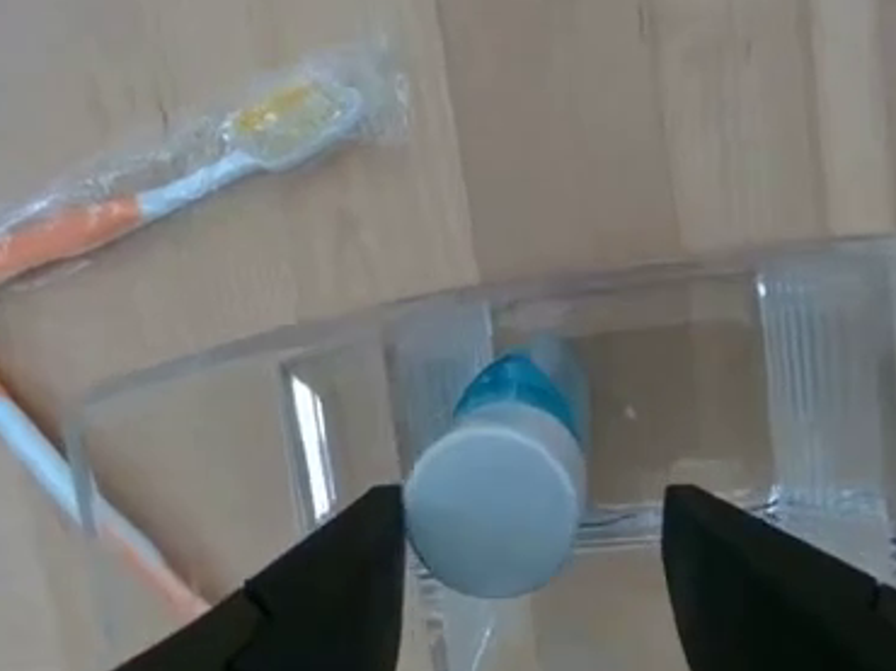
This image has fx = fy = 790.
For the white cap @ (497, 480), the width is 0.021 m.
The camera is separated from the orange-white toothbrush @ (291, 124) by 0.188 m.
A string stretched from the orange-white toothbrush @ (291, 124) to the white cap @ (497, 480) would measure 0.126 m.
